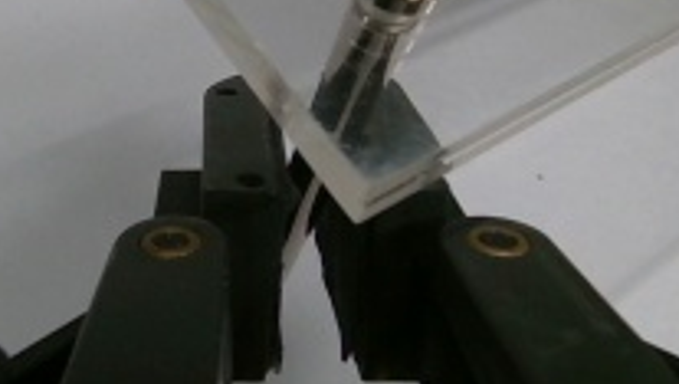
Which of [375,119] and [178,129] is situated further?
[178,129]

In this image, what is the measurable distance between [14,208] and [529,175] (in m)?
0.104

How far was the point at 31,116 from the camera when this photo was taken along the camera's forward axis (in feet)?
0.383

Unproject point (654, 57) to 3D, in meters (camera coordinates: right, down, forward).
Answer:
(0.078, -0.034, 0.187)

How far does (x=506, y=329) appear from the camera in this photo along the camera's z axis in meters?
0.063

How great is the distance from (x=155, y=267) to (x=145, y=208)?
55 millimetres

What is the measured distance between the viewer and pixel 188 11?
0.132m

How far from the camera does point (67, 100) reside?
12.0cm

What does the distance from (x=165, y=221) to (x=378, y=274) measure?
0.024m

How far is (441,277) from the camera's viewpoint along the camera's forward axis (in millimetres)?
74

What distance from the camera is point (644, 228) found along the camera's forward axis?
165mm

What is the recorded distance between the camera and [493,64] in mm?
147

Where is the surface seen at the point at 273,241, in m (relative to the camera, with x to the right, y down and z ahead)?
(-0.007, 0.005, 0.078)

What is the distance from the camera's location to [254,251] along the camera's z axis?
78 millimetres

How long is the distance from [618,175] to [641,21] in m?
0.040

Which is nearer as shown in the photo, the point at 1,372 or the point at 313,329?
the point at 1,372

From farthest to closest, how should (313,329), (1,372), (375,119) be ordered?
(313,329) → (375,119) → (1,372)

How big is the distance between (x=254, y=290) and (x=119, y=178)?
2.08 inches

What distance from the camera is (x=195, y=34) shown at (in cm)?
13.2

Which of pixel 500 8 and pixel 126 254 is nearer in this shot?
pixel 126 254

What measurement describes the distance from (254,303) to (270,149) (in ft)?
0.062

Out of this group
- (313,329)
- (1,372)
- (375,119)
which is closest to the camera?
(1,372)

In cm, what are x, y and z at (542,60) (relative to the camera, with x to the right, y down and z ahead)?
(4.2, -2.8, 15.5)
